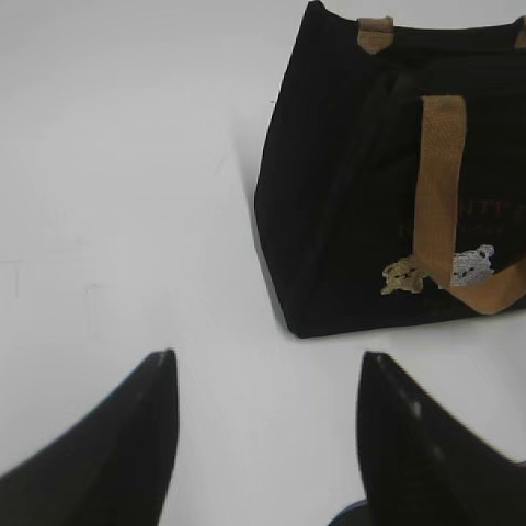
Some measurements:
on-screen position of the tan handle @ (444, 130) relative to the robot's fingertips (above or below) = above
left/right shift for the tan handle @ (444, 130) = 97 millimeters right
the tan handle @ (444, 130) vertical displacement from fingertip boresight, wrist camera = 29 millimeters up
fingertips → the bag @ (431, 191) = 229 millimeters
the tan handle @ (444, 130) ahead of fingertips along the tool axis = 197 millimeters
